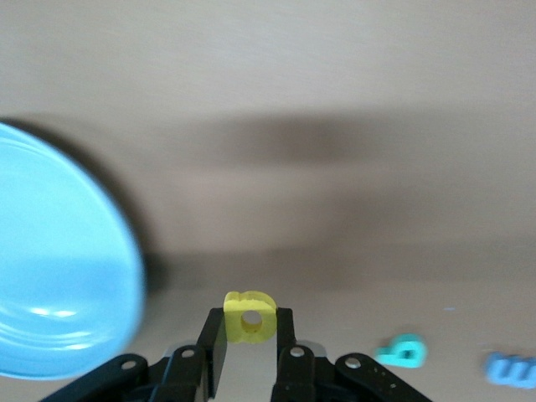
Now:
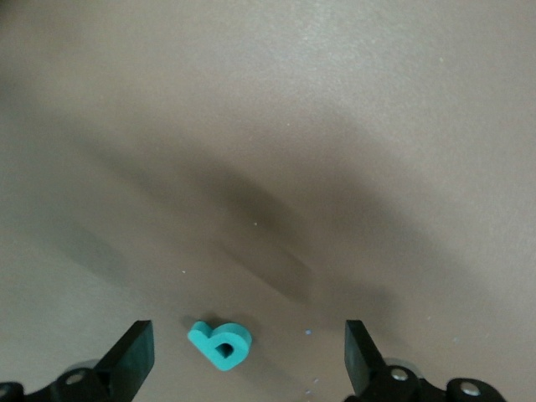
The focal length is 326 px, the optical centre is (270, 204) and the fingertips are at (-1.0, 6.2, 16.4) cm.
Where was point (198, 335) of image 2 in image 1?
[380, 357]
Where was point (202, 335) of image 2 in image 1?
[383, 355]
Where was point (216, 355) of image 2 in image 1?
[402, 361]
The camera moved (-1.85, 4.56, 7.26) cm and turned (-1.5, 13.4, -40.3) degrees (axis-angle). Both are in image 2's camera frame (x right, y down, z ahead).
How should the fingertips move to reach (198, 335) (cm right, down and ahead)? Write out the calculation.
In image 1: (380, 357)
Lens distortion: small, but there's too little parallax to triangulate reliably
Depth by eye ~ 17.7 cm
Right of the camera = (x - centre x) * depth / focal length = (198 - 270) * 17.7 / 326 = -3.9 cm
Down from the camera = (y - centre y) * depth / focal length = (335 - 204) * 17.7 / 326 = 7.1 cm
From the fingertips = (right, down, depth) - fingertips = (-3.9, 7.1, 17.7) - (-1.0, 6.2, 16.4) = (-2.9, 0.9, 1.3) cm
Between the fingers? maybe
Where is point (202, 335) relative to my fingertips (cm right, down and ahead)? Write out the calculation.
In image 1: (383, 355)
Lens distortion: small, but there's too little parallax to triangulate reliably
Depth by eye ~ 17.6 cm
Right of the camera = (x - centre x) * depth / focal length = (202 - 270) * 17.6 / 326 = -3.7 cm
Down from the camera = (y - centre y) * depth / focal length = (335 - 204) * 17.6 / 326 = 7.1 cm
From the fingertips = (right, down, depth) - fingertips = (-3.7, 7.1, 17.6) - (-1.0, 6.2, 16.4) = (-2.7, 0.9, 1.2) cm
Between the fingers? maybe
